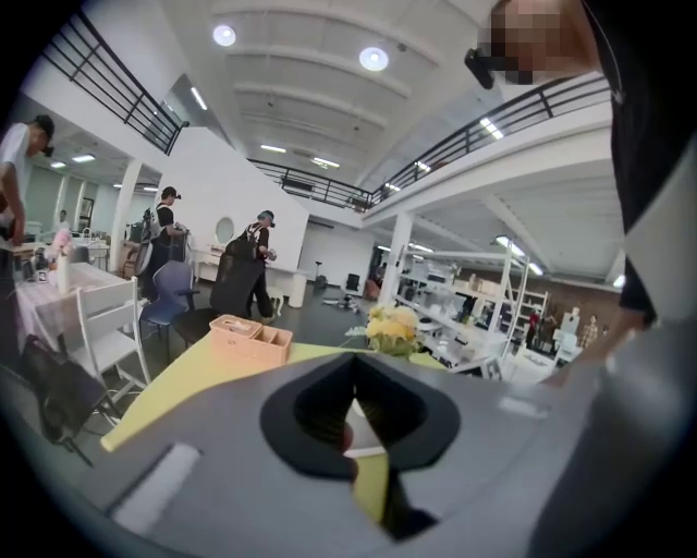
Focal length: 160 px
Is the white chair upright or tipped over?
Upright
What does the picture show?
A fisheye view from a gripper over a table with a yellow cloth, in a large white hall where several people are standing.
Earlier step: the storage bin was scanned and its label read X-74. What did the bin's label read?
X-74
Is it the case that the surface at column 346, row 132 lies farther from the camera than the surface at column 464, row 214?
Yes
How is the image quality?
It is brightly lit but somewhat soft, with fisheye distortion and dark corners.
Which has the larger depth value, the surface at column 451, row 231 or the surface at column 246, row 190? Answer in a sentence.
The more distant is the surface at column 451, row 231.
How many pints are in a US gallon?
8 pints
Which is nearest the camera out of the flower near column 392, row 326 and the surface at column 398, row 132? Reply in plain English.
The flower near column 392, row 326, by the look of it.
